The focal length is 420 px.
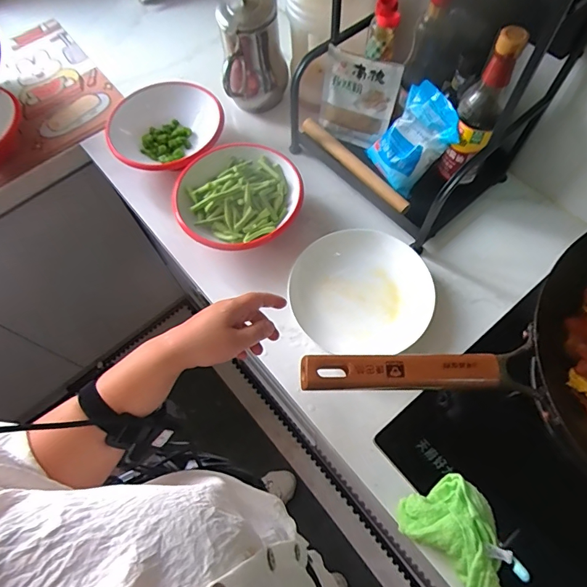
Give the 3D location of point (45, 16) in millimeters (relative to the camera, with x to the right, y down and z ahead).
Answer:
(-602, -671, 1018)

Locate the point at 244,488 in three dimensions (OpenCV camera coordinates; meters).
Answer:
(-0.057, 0.226, 0.487)

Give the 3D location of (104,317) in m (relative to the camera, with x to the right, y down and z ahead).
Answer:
(-0.557, 0.072, 1.237)

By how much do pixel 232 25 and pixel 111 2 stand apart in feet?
1.850

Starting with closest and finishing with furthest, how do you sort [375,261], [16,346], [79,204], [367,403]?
[367,403]
[375,261]
[79,204]
[16,346]

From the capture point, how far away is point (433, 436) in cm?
74.4

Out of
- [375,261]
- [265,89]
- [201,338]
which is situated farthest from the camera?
[265,89]

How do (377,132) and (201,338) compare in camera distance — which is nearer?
(201,338)

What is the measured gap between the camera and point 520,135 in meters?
0.630

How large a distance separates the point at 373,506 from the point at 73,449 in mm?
1057

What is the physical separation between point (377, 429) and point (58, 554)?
408 mm

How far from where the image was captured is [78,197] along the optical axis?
0.917 meters

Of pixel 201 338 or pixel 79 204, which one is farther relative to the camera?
pixel 79 204

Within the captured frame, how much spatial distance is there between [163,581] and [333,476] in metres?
1.141

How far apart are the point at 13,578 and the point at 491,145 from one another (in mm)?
605

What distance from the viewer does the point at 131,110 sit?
72.1 cm

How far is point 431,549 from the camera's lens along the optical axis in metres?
0.480

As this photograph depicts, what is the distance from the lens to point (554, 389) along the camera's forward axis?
0.454 metres

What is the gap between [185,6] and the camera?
0.977 metres

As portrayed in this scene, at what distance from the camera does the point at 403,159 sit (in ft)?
2.112

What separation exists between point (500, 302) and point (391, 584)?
0.953 m

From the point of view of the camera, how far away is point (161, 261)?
120.7cm

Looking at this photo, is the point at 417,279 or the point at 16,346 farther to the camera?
the point at 16,346
